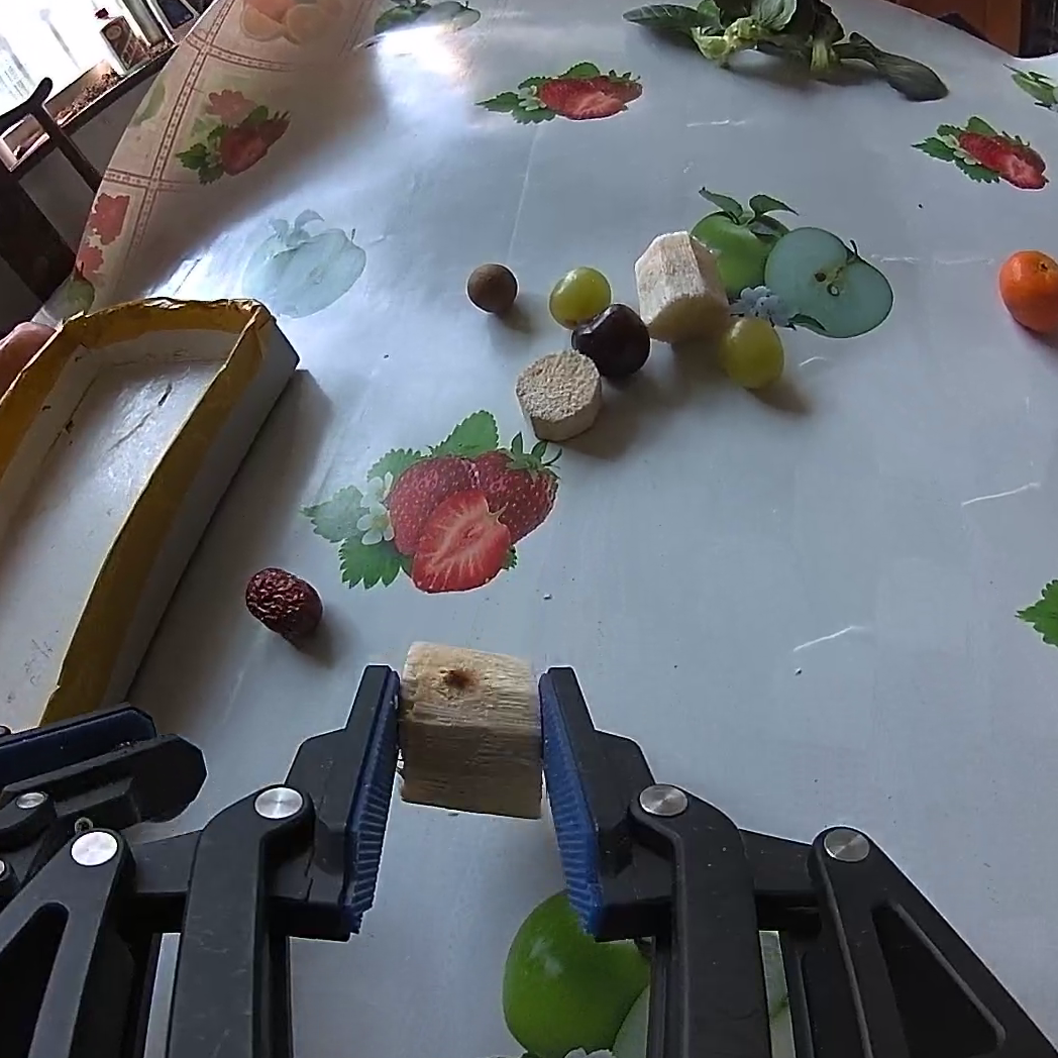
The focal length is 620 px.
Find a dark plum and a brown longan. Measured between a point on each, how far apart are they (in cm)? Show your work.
Dark plum: pixel (612, 339), depth ~ 20.8 cm
Brown longan: pixel (492, 287), depth ~ 24.5 cm
Gap across the image ~ 5.3 cm
Depth gap = 24.5 - 20.8 = 3.7 cm
Straight-line distance = sqrt(gap across the image**2 + depth gap**2) = sqrt(5.3**2 + 3.7**2) = 6.5 cm
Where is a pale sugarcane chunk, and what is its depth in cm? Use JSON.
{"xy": [469, 738], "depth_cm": 11.7}
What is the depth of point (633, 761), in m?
0.09
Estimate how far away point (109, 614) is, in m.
0.20
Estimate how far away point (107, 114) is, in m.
0.91
